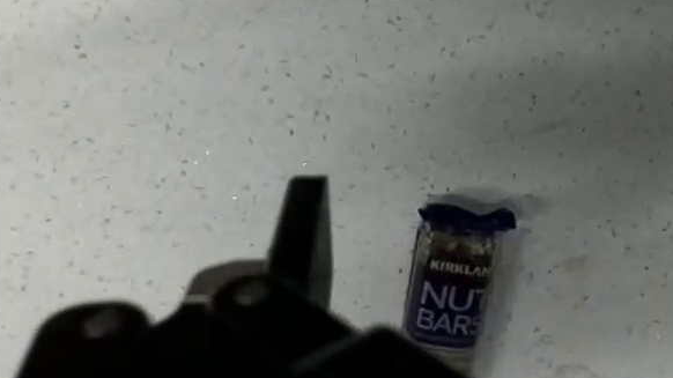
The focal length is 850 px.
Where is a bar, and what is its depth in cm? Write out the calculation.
Pixel: (451, 288)
Endpoints: (411, 262), (492, 288)
Apparent size = sqrt((492 - 411)**2 + (288 - 262)**2) = 85 px
Real size ~ 3.7 cm
Depth = focal length * real size / apparent size = 850 * 3.7 / 85 = 37.0 cm
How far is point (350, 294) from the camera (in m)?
0.386
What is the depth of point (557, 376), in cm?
41.1
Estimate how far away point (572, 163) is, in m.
0.369
